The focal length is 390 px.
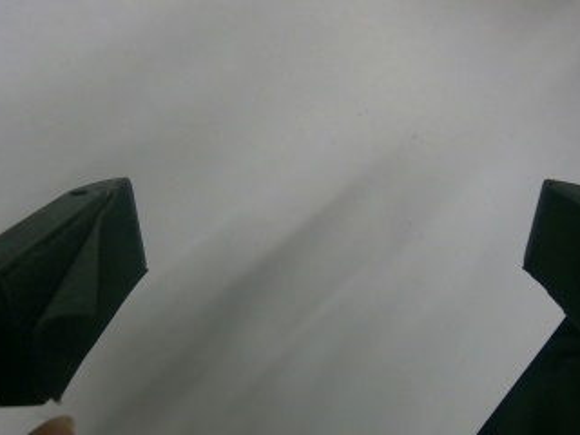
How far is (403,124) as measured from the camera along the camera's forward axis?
150 mm

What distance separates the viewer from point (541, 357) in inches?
6.34

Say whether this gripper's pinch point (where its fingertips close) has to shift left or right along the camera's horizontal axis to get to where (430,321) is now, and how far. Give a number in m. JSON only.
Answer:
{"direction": "right", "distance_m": 0.041}

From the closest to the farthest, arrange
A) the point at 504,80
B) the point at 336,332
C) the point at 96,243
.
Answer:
the point at 96,243
the point at 336,332
the point at 504,80

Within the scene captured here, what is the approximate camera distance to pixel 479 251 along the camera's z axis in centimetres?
15.2

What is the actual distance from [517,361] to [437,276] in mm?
50

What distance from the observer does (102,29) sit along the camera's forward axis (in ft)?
0.42

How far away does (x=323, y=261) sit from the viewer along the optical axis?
139 mm

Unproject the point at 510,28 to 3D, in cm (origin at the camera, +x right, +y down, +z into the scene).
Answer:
(9.6, -8.3, 16.4)

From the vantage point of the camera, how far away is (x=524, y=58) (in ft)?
0.54

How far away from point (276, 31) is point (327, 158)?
0.161ft

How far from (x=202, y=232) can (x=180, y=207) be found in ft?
0.04

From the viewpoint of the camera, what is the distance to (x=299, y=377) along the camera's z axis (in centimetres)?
13.3

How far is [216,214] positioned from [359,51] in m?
0.08

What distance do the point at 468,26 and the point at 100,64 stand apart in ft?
0.47

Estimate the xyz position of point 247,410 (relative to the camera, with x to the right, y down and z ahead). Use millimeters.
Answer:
(-14, 63, 129)

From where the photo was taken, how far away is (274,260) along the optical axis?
5.32 inches

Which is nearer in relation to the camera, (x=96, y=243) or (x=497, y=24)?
(x=96, y=243)

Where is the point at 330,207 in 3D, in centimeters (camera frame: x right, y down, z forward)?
(1.5, -0.4, 14.1)

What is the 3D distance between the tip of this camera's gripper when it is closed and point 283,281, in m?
0.04

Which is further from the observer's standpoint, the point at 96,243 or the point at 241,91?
the point at 241,91

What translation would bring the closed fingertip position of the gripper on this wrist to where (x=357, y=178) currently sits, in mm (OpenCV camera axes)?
(13, -10, 37)

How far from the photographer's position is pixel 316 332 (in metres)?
0.14

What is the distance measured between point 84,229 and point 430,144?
12.6cm

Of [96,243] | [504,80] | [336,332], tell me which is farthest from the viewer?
[504,80]

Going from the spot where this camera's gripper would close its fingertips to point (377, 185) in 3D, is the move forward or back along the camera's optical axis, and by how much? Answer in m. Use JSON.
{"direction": "forward", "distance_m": 0.038}
